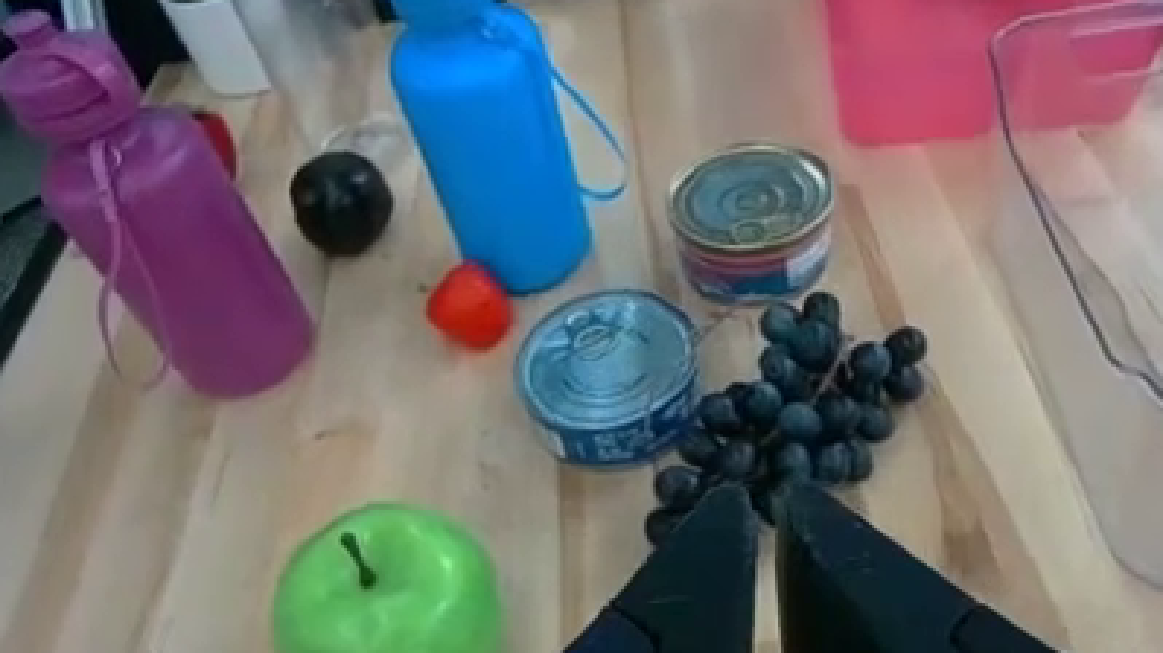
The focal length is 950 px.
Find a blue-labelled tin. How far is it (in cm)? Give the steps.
Position in the image: (607, 368)
Edges: (517, 377), (695, 377)
Size in the image = 695 − 517 = 178 px
Actual size ≈ 8.1 cm
Depth = focal length × actual size ÷ size in the image = 950 × 8.1 ÷ 178 = 43.2 cm
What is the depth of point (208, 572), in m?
0.422
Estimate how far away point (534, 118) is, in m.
0.444
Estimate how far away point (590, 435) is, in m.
0.412
